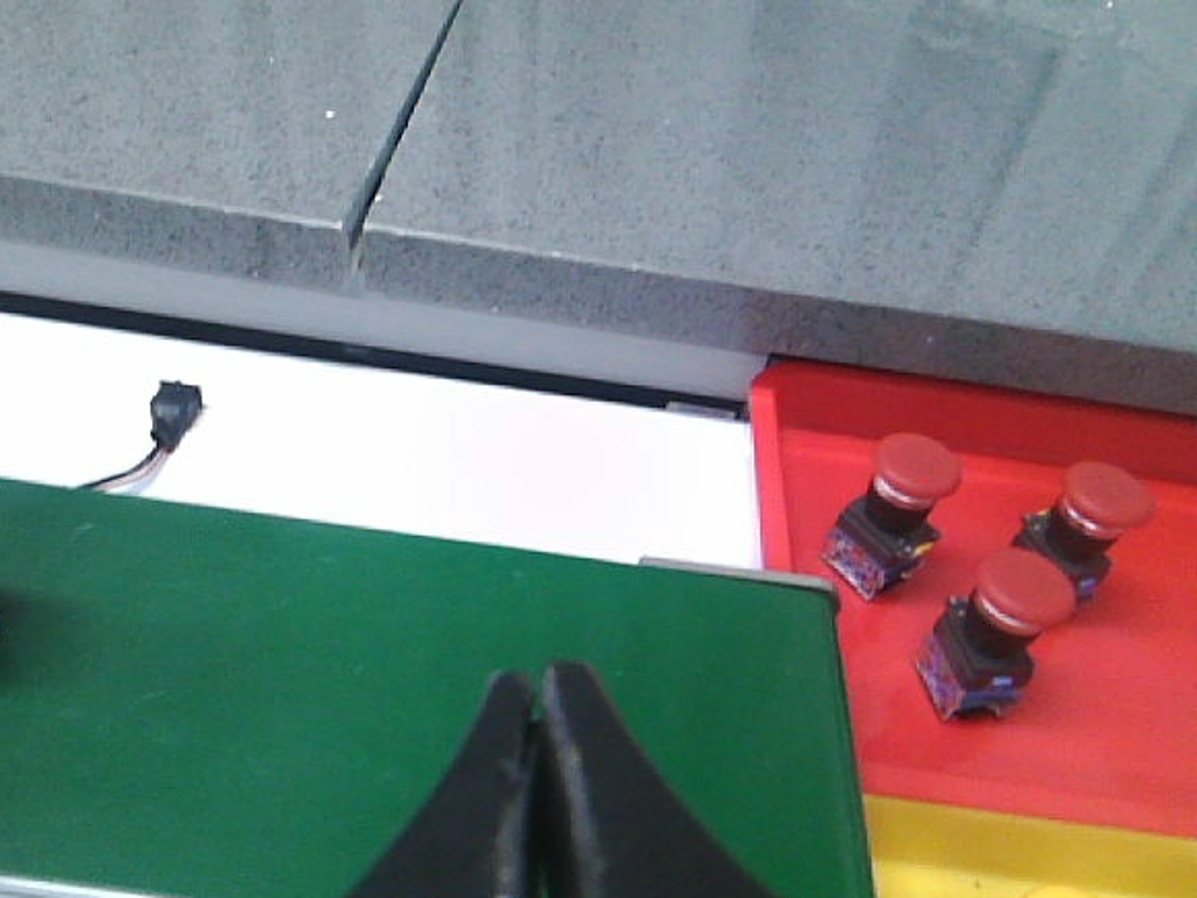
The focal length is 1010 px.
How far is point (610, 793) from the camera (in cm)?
8.4
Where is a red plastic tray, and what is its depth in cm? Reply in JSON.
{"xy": [1095, 746], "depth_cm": 43.3}
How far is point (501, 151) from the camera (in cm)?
56.4
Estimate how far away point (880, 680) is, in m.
0.447
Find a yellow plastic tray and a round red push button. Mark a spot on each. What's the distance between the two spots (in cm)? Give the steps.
Yellow plastic tray: at (956, 866), depth ≈ 38.7 cm
Round red push button: at (919, 472), depth ≈ 43.4 cm
Offset in the image plane ≈ 14.9 cm
Depth offset = 43.4 − 38.7 = 4.7 cm
Distance = √(offset in the image plane² + depth offset²) = √(14.9² + 4.7²) = 15.6 cm
